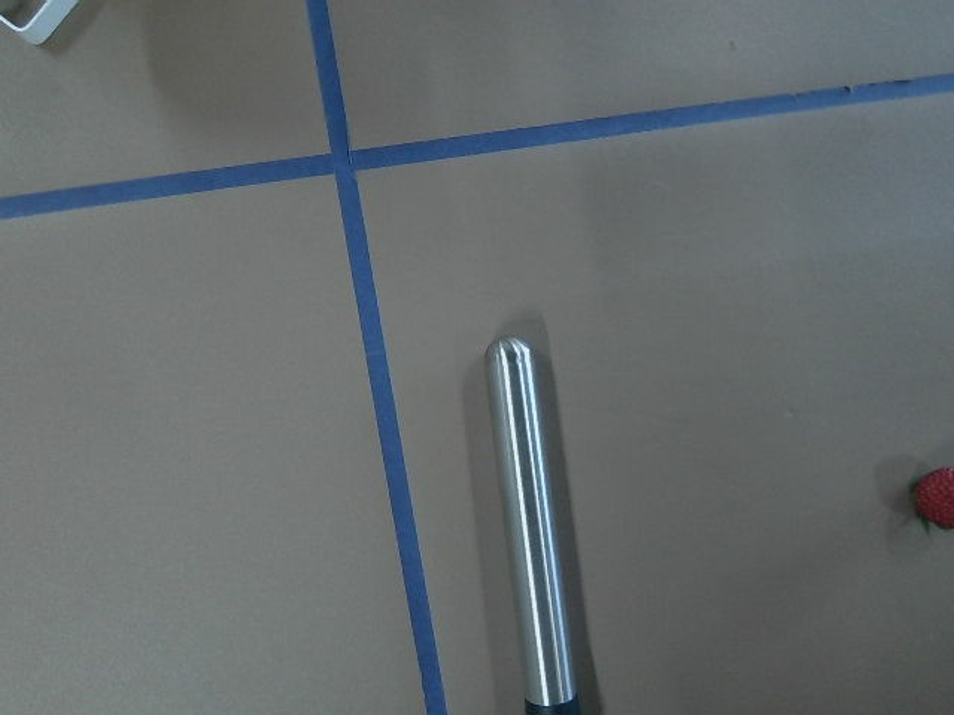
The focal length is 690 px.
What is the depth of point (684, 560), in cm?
35.6
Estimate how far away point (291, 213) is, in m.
0.331
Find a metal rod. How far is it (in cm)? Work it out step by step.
Position in the image: (512, 373)
Opposite edges: (507, 528), (553, 523)
Span in the image = √((553 - 507)² + (528 - 523)²) = 46 px
Physical span ≈ 2.2 cm
Depth = focal length × physical span / span in the image = 690 × 2.2 / 46 = 33.0 cm
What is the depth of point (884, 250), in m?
0.366
